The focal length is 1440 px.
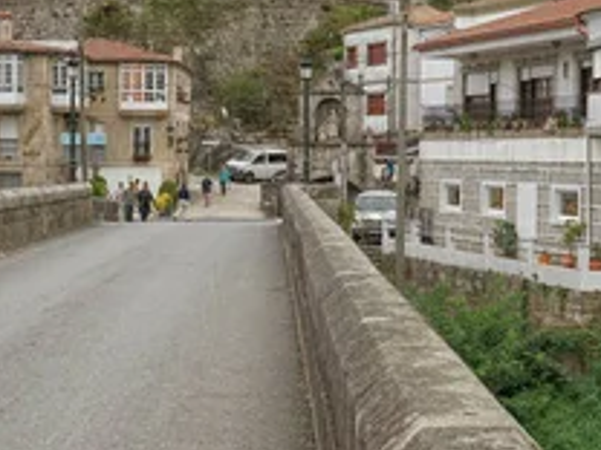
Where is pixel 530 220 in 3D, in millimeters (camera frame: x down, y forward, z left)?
(-114, 37915, -6036)

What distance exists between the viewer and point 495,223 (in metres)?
40.1

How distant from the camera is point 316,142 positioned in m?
73.9

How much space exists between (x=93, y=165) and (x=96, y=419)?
60406 mm

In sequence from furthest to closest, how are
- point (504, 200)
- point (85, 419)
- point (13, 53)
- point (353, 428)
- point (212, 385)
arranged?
point (13, 53)
point (504, 200)
point (212, 385)
point (85, 419)
point (353, 428)

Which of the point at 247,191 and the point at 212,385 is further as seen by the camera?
the point at 247,191

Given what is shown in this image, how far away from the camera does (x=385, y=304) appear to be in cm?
741

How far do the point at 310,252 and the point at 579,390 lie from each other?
727 inches

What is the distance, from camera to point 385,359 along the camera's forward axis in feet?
17.3

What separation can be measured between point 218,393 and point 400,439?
16.7ft

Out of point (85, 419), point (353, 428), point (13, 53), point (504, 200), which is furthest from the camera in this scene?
point (13, 53)

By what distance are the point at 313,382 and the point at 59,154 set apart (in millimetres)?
56610

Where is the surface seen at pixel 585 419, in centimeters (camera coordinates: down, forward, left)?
(388, 2868, -566)

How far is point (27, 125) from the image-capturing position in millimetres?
63381

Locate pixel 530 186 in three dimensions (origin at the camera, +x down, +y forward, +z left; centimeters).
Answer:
(-103, 3814, -607)

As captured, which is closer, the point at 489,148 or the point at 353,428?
the point at 353,428

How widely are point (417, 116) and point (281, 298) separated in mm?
45481

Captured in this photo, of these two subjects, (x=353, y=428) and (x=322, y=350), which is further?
(x=322, y=350)

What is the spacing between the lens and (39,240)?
83.6 ft

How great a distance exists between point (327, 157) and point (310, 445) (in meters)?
65.2

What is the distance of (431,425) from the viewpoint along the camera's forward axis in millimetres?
3890

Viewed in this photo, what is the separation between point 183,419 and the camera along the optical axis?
7.97m

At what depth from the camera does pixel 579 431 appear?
27789 mm
